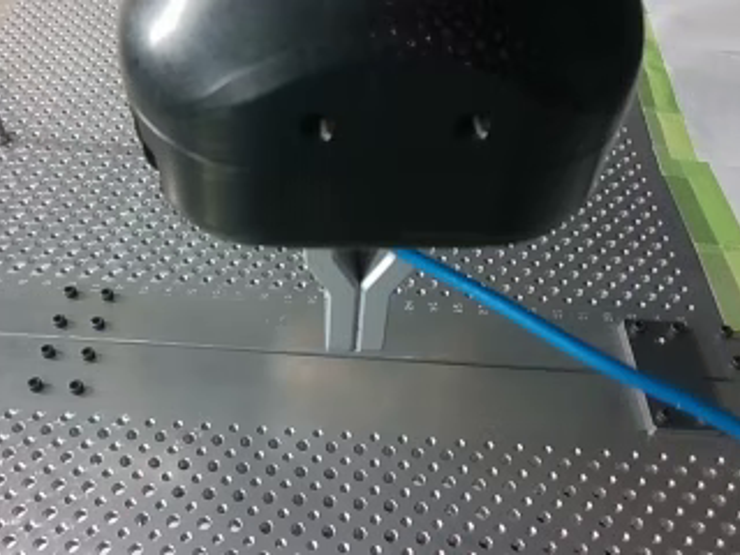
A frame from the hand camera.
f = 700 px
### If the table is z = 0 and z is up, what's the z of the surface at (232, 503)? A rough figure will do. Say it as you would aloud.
Zero centimetres

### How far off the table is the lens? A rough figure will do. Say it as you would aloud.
Forty-four centimetres

